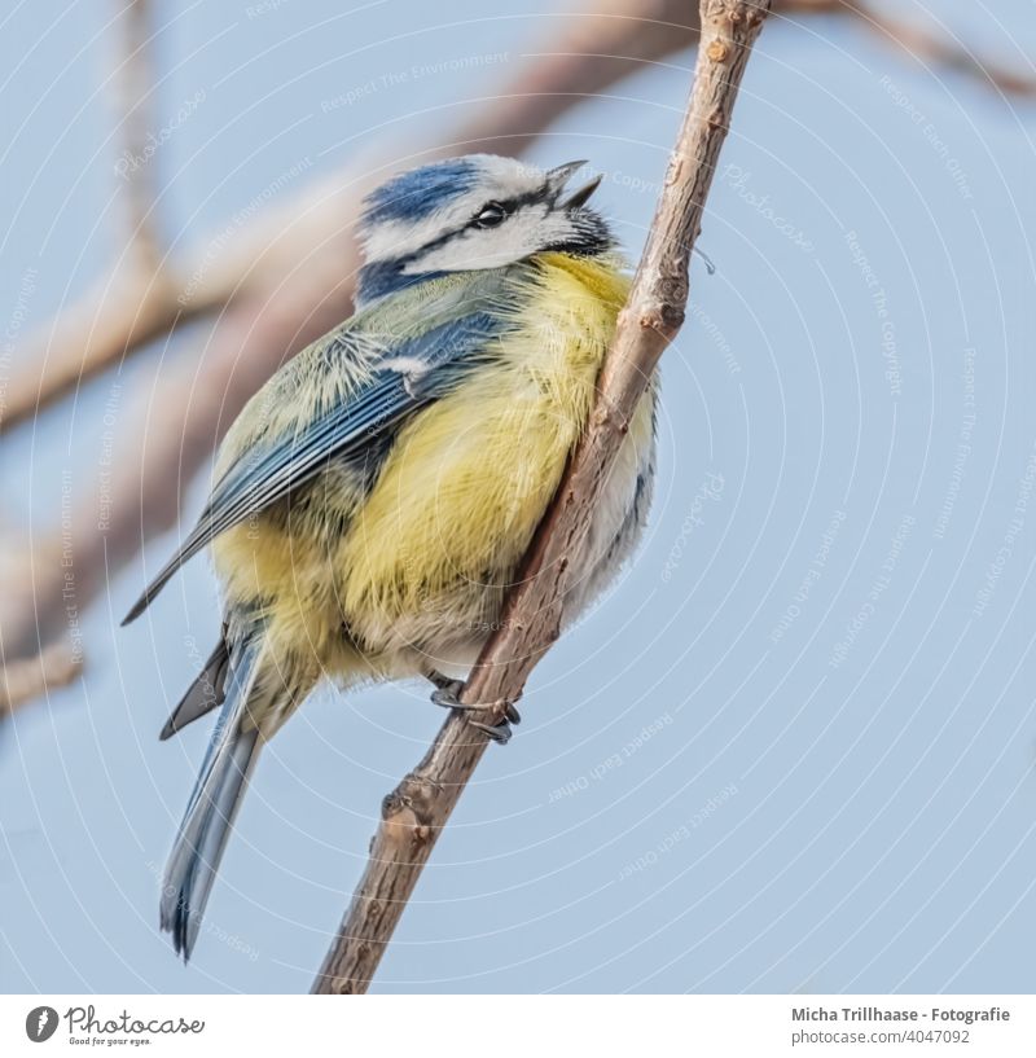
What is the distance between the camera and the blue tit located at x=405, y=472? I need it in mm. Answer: 234 millimeters
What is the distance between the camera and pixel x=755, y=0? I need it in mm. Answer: 210 millimeters
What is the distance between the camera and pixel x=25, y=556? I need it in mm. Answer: 244 millimeters
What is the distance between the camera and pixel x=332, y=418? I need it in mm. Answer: 237 millimeters
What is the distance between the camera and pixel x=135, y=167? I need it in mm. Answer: 248 millimeters
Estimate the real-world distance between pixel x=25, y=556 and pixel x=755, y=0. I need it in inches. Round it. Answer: 4 inches
